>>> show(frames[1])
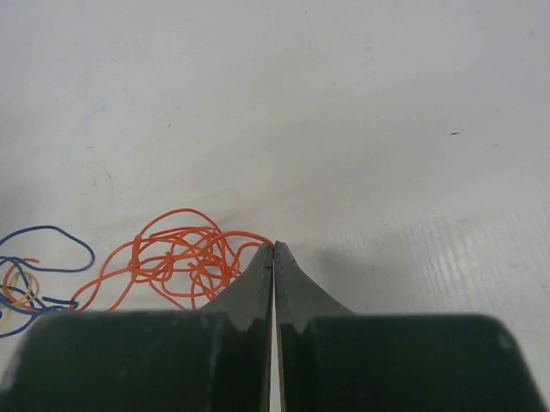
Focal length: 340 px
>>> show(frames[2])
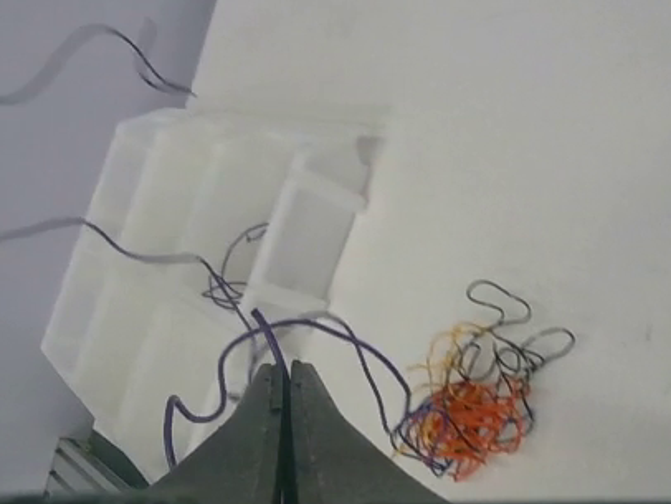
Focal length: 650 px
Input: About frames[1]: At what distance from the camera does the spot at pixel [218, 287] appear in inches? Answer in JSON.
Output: {"estimate_in": 9.2}
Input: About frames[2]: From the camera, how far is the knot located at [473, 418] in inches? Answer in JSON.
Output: {"estimate_in": 15.4}
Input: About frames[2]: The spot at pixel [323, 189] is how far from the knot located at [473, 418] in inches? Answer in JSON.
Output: {"estimate_in": 8.1}
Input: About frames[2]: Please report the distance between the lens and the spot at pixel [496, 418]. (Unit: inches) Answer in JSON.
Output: {"estimate_in": 15.3}
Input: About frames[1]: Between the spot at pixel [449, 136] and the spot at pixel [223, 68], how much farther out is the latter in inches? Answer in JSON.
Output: {"estimate_in": 2.5}
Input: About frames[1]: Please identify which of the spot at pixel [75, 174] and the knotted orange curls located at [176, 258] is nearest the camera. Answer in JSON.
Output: {"estimate": "knotted orange curls located at [176, 258]"}
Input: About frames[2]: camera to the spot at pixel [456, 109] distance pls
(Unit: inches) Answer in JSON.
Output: {"estimate_in": 19.5}
